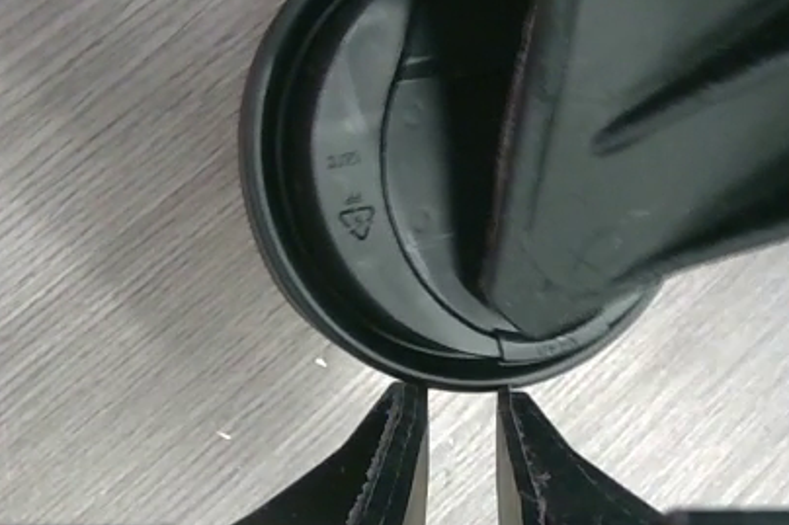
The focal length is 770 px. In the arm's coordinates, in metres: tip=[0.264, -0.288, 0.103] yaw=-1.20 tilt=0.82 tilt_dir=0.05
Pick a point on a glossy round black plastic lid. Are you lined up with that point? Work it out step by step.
Glossy round black plastic lid: at (381, 75)
Where the gripper would land if lowered vertically: (367, 341)
Gap right in the picture ≈ -0.019 m
Gap up in the picture ≈ 0.058 m
Picture right, in the arm's axes = (cos(yaw), sin(yaw)) = (cos(-1.20), sin(-1.20)) = (0.362, -0.932)
Picture up, in the arm's axes = (-sin(yaw), cos(yaw)) = (0.932, 0.362)
Move = gap right × picture right + gap up × picture up = -0.019 × (0.362, -0.932) + 0.058 × (0.932, 0.362) = (0.047, 0.039) m
New position = tip + move = (0.264, -0.288) + (0.047, 0.039) = (0.311, -0.249) m
Distance to move = √(0.047² + 0.039²) = 0.061 m
Lined up (within 0.02 m)? 0.061 ≥ 0.02, so no
